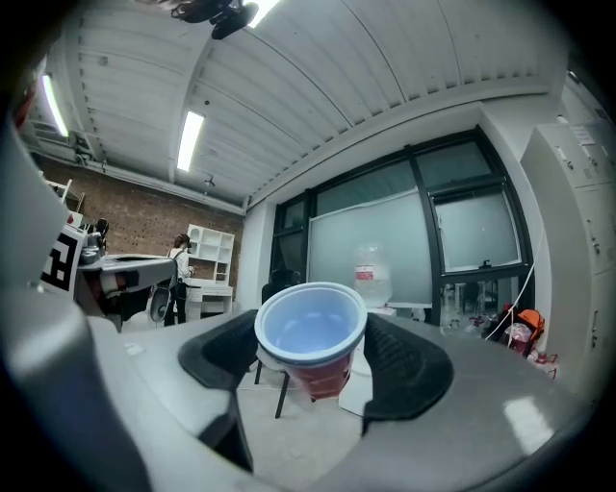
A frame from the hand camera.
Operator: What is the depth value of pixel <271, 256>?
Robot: ~280.8 cm
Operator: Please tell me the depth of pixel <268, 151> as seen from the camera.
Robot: ~194.8 cm
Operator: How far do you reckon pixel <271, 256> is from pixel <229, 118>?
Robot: ~235.2 cm
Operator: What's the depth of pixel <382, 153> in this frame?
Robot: ~157.1 cm
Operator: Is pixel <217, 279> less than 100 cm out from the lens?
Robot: no
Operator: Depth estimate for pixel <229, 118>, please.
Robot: ~134.4 cm
